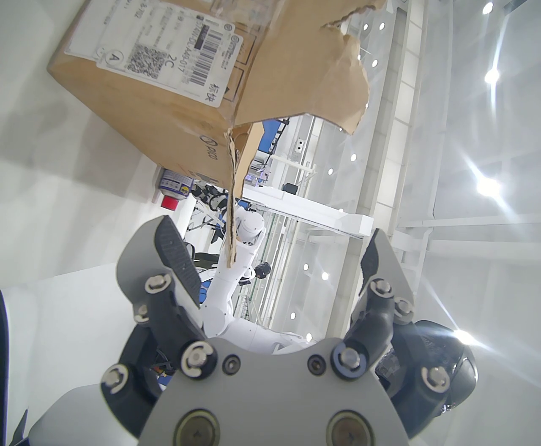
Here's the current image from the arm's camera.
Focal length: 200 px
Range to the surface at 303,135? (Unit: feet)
around 21 ft
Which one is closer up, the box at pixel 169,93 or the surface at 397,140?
the box at pixel 169,93
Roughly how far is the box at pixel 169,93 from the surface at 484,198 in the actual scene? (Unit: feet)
around 16 ft
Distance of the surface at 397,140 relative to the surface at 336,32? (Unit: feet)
around 20 ft
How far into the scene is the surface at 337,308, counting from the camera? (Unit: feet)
around 18 ft
